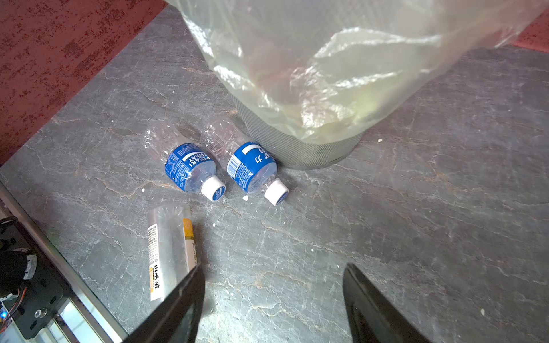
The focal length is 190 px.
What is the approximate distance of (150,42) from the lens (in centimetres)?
50.7

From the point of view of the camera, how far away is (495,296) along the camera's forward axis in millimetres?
231

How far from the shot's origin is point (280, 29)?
0.089 m

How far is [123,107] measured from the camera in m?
0.432

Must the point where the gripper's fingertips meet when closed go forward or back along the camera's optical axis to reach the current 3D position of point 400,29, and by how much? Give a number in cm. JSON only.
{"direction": "back", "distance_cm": 1.7}

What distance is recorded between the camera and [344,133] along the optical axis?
0.121 meters

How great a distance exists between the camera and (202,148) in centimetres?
36.4

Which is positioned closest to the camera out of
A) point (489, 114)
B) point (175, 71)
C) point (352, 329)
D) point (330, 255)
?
point (352, 329)

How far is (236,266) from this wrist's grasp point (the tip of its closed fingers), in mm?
212

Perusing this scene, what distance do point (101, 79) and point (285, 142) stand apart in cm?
52.6

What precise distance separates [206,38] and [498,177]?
0.410 m

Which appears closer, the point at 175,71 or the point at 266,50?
the point at 266,50

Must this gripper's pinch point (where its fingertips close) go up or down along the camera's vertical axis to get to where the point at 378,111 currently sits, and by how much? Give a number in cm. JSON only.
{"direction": "up", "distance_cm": 7.9}

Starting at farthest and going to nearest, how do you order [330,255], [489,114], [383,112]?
[489,114], [330,255], [383,112]

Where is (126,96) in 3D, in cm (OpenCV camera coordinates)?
(-33.4, -15.2, 44.5)

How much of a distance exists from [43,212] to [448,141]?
0.718m

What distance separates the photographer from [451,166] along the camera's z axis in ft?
0.958

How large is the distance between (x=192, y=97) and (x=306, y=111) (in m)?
0.374

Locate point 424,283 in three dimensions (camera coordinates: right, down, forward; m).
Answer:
(0.195, 0.140, 0.245)

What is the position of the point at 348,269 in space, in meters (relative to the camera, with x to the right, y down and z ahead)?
(0.034, 0.043, 0.086)

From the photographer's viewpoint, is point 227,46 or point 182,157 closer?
point 227,46

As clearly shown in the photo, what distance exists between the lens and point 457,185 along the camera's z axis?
0.921 feet

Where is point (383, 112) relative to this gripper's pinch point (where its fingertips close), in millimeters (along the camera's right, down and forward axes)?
(64, -79, 13)

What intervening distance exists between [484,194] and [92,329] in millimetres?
588

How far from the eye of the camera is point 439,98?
33.5 centimetres

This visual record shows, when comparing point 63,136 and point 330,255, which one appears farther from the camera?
point 63,136

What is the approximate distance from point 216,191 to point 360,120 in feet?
0.734
